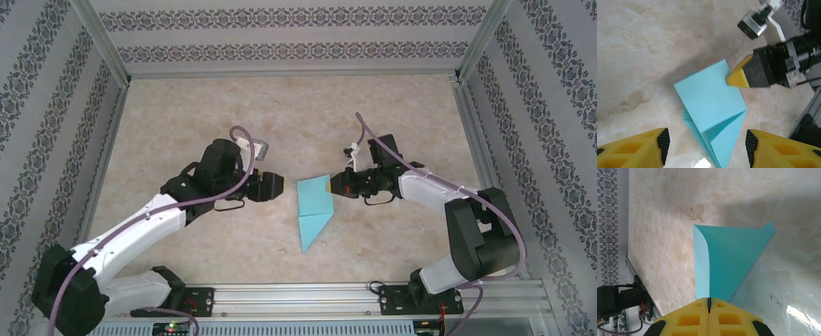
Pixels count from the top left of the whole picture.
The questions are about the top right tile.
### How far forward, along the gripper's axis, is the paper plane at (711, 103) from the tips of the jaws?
5.3 in.

